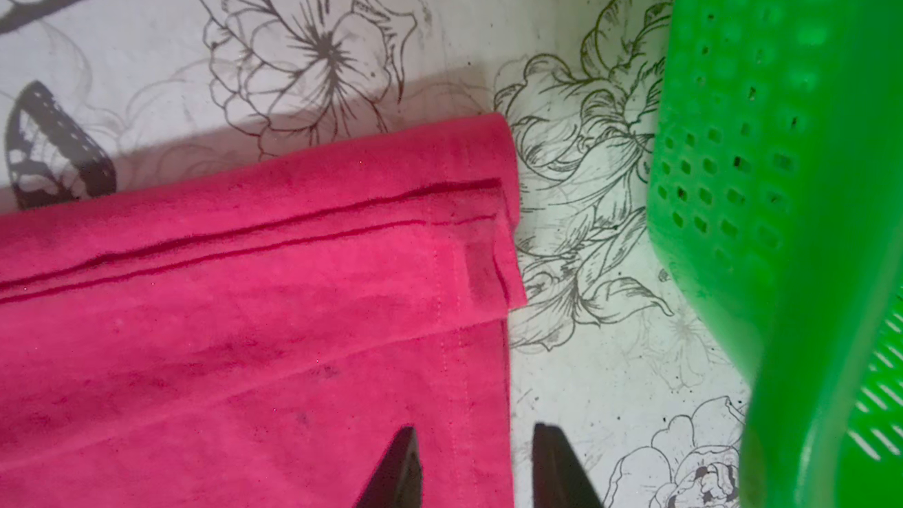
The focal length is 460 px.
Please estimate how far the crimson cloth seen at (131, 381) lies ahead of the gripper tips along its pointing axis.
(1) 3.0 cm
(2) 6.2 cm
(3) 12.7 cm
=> 1
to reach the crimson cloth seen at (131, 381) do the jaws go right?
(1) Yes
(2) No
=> 2
